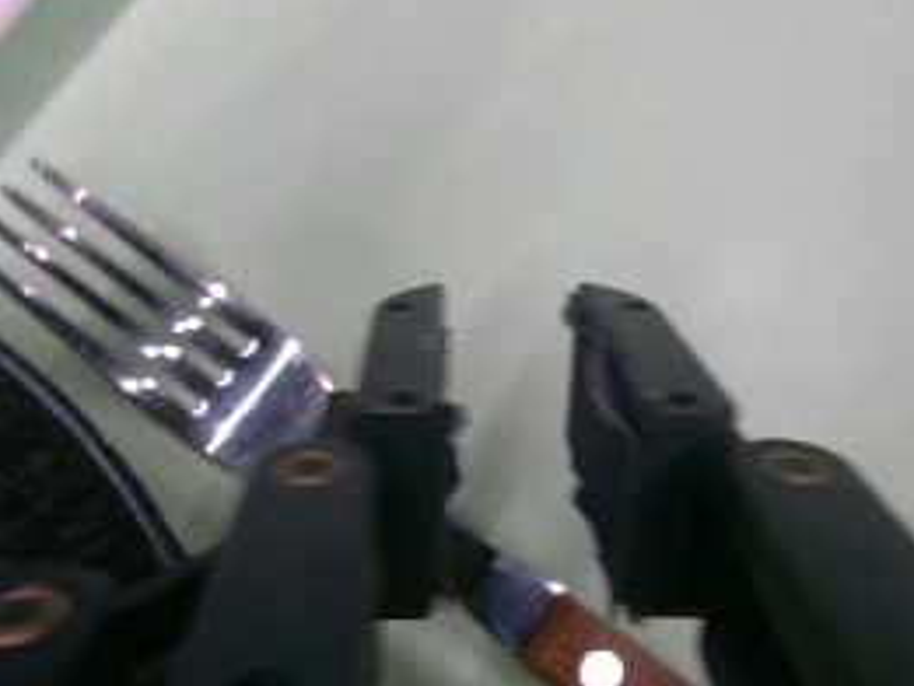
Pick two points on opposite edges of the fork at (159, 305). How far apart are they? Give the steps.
Real span ≈ 2.3 cm
Opposite edges: (105, 374), (191, 267)
Span in pixels = sqrt((191 - 105)^2 + (374 - 267)^2) = 137 px
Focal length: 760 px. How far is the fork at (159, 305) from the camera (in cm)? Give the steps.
Depth = focal length * real span / span in pixels = 760 * 2.3 / 137 = 12.8 cm
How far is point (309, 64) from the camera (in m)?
0.140
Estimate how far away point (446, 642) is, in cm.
12.3
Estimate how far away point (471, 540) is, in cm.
12.3
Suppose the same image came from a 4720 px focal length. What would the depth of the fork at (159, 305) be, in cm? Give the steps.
Depth = focal length * real span / span in pixels = 4720 * 2.3 / 137 = 79.2 cm
